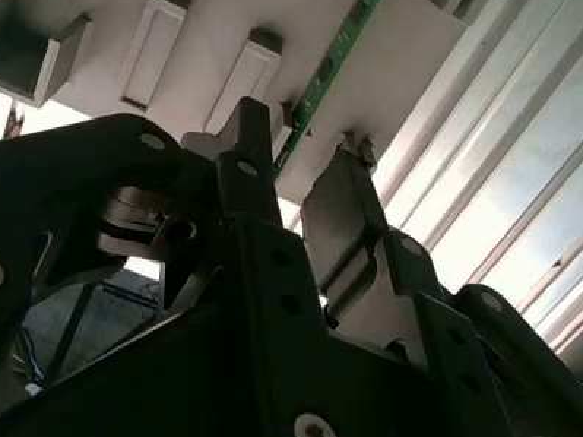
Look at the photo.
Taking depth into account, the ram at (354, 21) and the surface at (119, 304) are 50.7 in apart.
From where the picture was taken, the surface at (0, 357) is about 2.7 in away.
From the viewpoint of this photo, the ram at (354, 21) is 10.1 in away.
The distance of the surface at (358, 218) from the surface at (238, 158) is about 1.2 in.
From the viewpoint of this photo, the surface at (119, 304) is 55.9 in away.
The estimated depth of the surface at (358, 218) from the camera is 5.2 in.
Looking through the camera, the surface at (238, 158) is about 4.8 in away.
